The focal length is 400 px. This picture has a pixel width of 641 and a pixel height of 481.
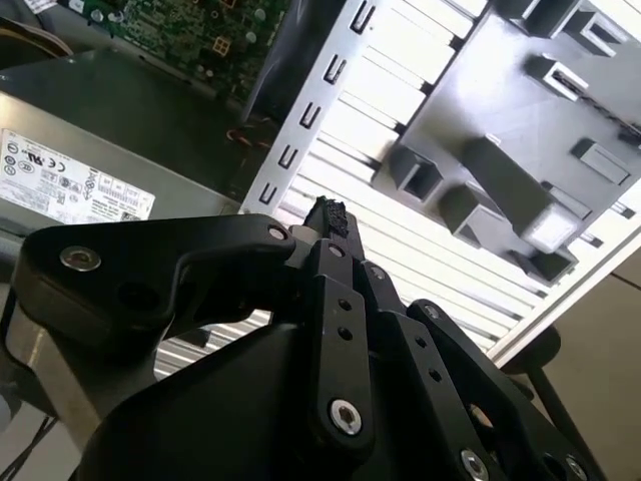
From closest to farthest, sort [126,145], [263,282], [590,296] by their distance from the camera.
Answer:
[263,282] < [126,145] < [590,296]

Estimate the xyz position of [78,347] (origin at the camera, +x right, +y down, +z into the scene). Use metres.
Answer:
(-0.041, 0.018, 0.067)

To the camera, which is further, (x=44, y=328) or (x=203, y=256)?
(x=203, y=256)

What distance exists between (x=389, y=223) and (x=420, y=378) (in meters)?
0.329

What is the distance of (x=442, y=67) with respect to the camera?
0.324 m

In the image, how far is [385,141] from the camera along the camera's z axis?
1.171 feet

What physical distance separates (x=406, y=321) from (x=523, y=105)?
1.020ft

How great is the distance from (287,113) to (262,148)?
0.345ft

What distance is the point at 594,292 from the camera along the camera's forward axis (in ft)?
4.935

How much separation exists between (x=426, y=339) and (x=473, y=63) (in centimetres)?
29.5

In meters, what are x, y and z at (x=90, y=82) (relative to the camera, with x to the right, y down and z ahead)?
(-0.140, -0.096, 0.240)

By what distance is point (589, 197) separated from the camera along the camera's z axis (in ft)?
1.233

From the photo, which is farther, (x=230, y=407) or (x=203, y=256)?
(x=203, y=256)

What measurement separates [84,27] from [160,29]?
6.4 cm

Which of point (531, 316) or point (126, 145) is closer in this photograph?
point (126, 145)

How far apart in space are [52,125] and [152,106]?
74mm

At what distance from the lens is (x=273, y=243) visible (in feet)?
0.365

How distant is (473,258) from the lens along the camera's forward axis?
0.424 m

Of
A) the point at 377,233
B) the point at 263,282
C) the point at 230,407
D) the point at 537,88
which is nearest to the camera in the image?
the point at 230,407

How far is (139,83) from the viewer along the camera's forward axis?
0.278m

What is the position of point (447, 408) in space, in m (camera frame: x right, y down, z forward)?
(0.024, 0.032, 0.074)

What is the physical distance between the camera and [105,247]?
0.076m

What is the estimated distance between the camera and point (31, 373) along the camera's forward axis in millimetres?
75
